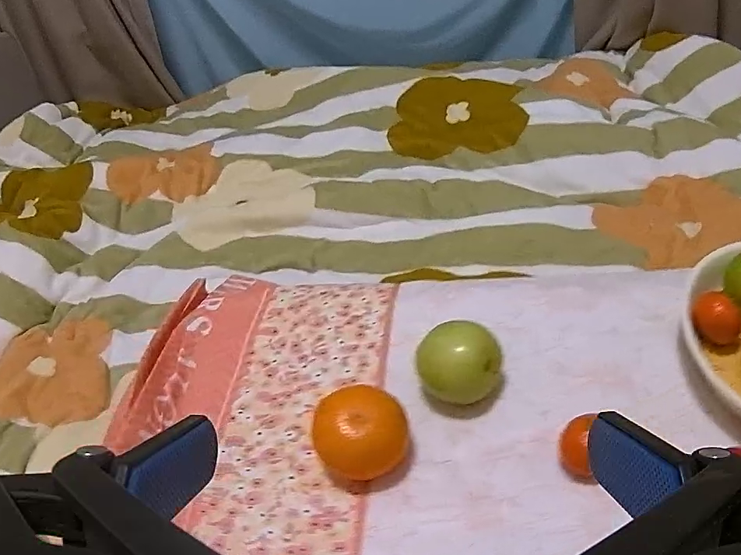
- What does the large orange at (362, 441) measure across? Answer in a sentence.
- I'd estimate 0.057m.
